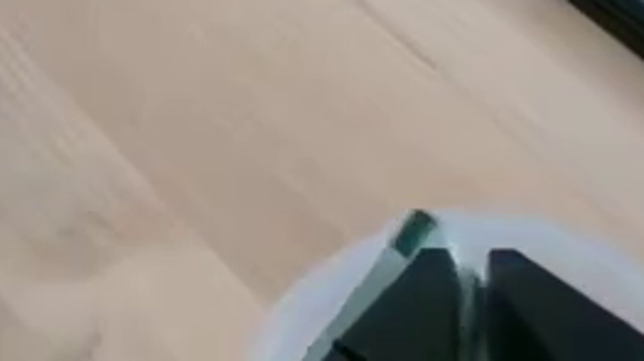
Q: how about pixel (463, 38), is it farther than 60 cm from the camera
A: No
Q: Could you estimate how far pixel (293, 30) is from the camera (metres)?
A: 0.255 m
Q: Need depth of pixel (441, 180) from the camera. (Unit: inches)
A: 9.1 in
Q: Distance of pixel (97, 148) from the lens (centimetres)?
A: 22.4 cm
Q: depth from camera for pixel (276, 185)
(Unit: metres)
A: 0.224 m
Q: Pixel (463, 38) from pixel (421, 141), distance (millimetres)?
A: 46 mm
